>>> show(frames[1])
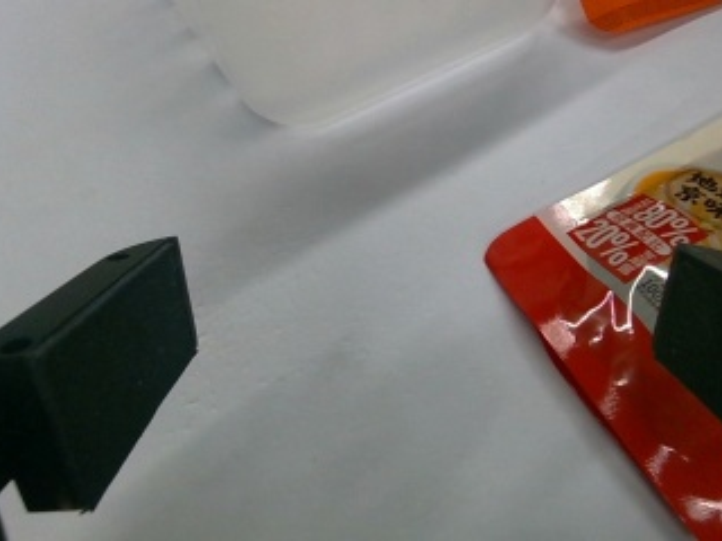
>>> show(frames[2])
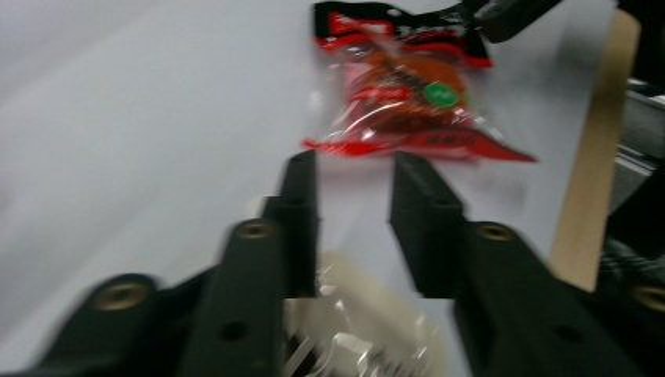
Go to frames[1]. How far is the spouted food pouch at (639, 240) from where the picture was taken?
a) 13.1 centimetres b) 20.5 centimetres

a

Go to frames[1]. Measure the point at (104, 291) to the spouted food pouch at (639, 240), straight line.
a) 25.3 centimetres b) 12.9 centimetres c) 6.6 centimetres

b

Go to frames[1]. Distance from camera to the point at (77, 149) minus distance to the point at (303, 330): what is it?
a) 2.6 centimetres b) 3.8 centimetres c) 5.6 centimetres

b

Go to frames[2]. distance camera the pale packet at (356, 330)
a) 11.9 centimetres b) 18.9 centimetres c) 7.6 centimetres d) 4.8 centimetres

a

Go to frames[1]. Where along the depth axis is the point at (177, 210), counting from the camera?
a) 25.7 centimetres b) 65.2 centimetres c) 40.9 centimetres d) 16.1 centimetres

d

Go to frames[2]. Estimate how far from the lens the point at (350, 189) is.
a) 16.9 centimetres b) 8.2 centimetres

a

